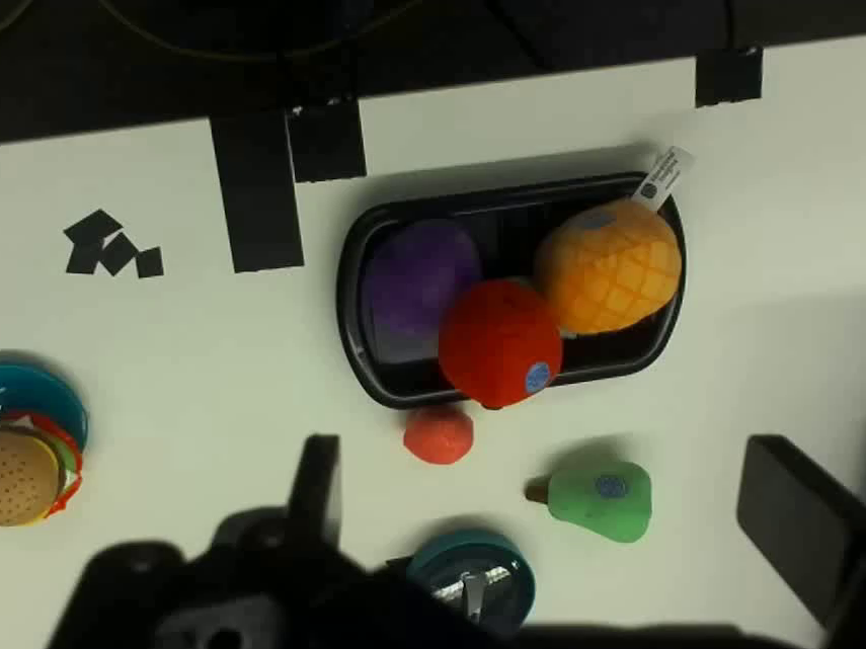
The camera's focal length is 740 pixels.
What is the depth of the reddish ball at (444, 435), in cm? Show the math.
Actual size ≈ 5.2 cm
Opposite edges: (404, 435), (473, 435)
Size in the image = 473 - 404 = 69 px
Depth = focal length × actual size / size in the image = 740 × 5.2 / 69 = 55.8 cm
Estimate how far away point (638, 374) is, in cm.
60.4
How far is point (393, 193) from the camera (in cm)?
52.0
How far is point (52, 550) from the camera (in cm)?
59.4
